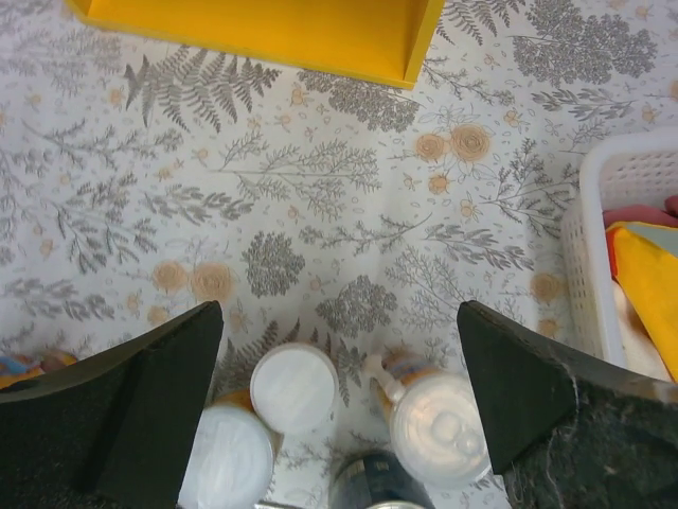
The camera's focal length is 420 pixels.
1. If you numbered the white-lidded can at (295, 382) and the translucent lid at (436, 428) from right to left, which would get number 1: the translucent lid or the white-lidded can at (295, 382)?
The translucent lid.
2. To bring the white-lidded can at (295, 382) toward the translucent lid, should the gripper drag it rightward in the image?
Yes.
